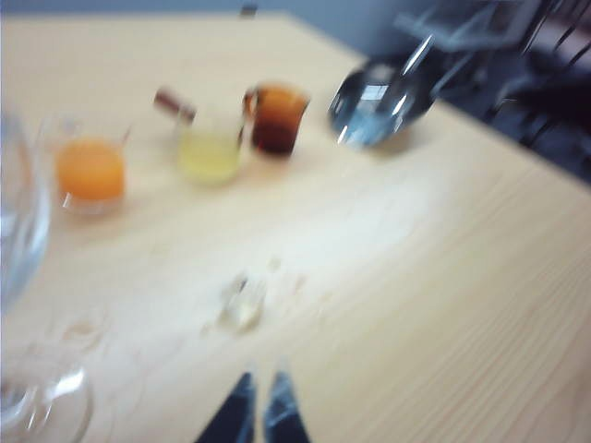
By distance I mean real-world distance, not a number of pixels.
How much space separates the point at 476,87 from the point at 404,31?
738 mm

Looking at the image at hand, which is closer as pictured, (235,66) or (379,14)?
(235,66)

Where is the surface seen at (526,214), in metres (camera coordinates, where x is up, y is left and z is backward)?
(0.009, -0.256, -0.483)

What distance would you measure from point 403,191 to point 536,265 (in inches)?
5.85

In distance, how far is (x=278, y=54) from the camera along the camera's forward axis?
27.60 inches

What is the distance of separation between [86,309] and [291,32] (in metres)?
0.690

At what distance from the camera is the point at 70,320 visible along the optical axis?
0.859ft

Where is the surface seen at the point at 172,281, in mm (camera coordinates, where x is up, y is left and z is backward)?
(-42, 94, -301)

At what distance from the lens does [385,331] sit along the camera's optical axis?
0.309m

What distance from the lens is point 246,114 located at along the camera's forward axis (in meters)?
0.513

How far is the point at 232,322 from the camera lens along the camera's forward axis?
0.286 meters

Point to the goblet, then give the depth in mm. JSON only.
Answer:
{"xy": [18, 231], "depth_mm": 124}

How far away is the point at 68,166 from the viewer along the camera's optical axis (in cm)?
30.9

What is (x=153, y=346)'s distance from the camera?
0.261m

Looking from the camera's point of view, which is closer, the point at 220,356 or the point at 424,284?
the point at 220,356

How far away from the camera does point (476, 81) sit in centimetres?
324.4

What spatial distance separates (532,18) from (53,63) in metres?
3.370
